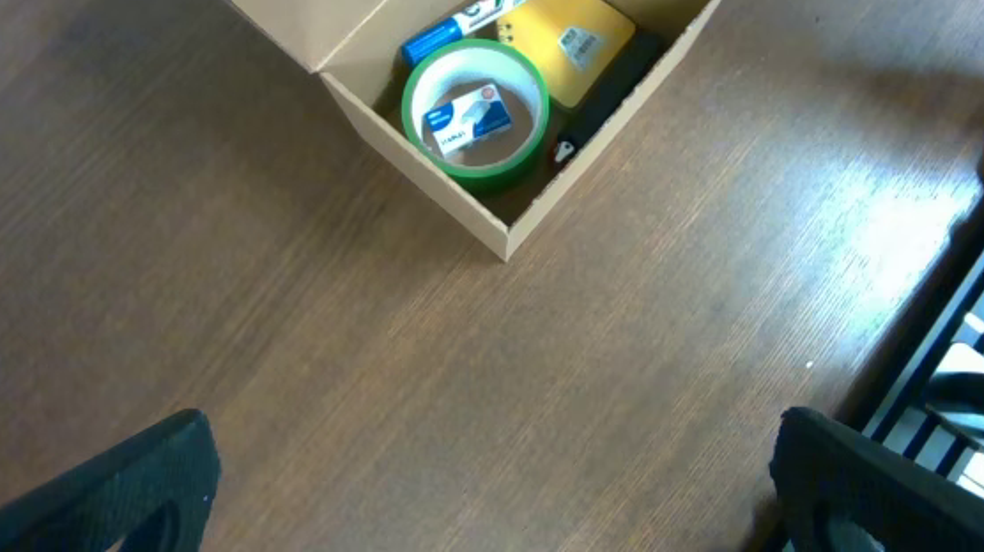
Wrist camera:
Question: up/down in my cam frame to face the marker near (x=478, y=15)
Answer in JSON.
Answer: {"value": "up"}

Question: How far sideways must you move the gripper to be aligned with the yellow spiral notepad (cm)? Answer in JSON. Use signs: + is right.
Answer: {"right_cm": 4}

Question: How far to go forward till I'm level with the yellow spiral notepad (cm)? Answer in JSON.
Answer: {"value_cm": 35}

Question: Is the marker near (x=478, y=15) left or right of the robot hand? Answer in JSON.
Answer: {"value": "left"}

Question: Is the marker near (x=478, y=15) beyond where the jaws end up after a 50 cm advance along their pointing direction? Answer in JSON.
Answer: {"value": false}

